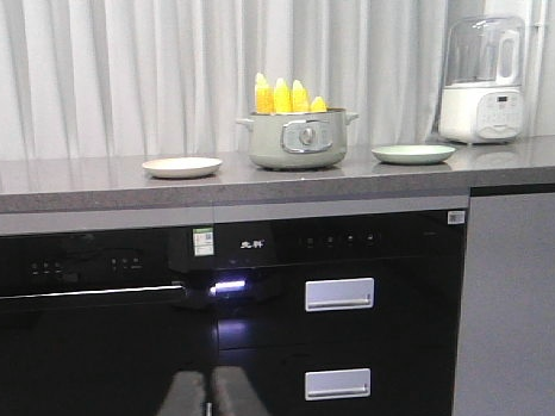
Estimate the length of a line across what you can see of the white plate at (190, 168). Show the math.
Real span ≈ 17.5 cm
Opposite edges: (143, 168), (218, 168)
Span in pixels = 218 − 143 = 75 px
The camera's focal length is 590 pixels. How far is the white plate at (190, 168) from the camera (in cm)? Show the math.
Depth = focal length × real span / span in pixels = 590 × 17.5 / 75 = 137.7 cm
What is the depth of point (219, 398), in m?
0.102
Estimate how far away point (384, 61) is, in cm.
186.1
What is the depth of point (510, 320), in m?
1.440
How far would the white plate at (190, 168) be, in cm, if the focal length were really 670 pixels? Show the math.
Depth = focal length × real span / span in pixels = 670 × 17.5 / 75 = 156.3 cm
